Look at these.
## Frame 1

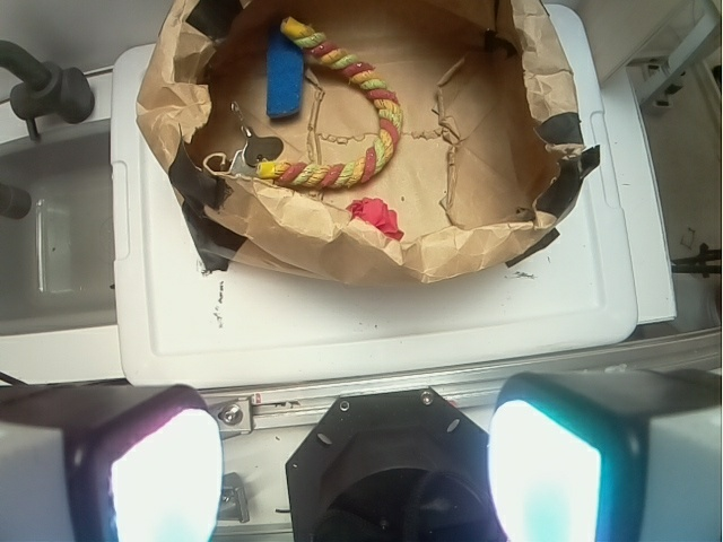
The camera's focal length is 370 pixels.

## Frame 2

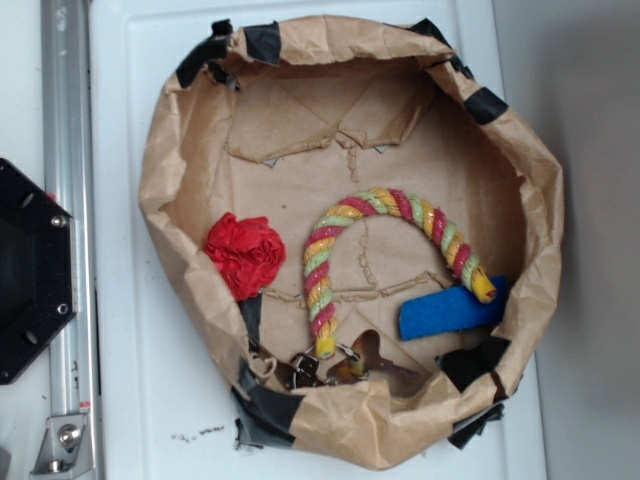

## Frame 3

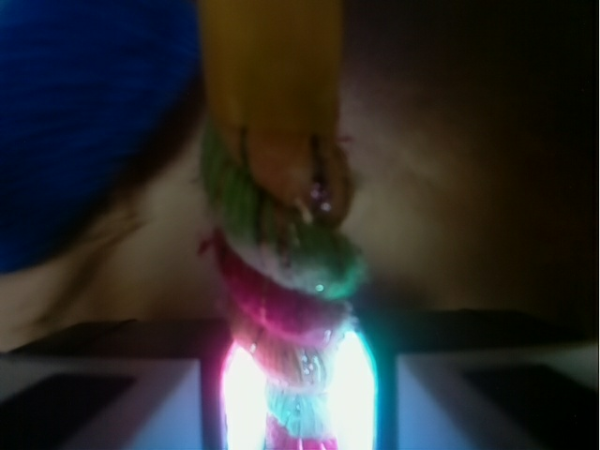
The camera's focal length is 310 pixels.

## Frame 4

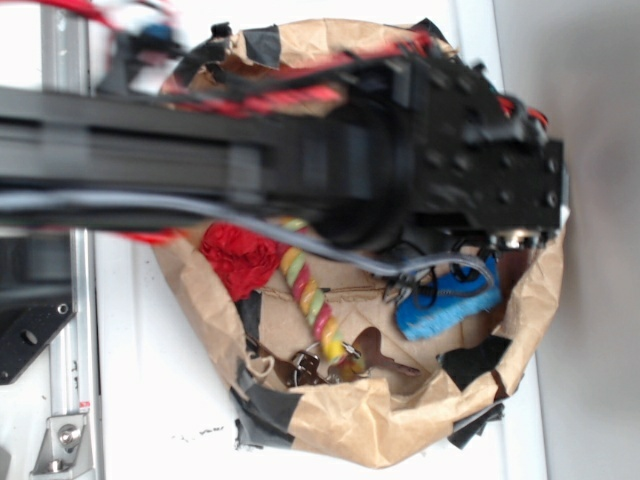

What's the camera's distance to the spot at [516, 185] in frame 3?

9.3cm

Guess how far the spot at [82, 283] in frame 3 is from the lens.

10.0cm

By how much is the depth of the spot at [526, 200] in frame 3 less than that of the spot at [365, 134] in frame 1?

21.6cm

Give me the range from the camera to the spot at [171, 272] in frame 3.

10.2cm

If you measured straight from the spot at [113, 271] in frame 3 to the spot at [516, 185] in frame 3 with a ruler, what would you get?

13.3cm

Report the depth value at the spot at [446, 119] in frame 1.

31.0cm

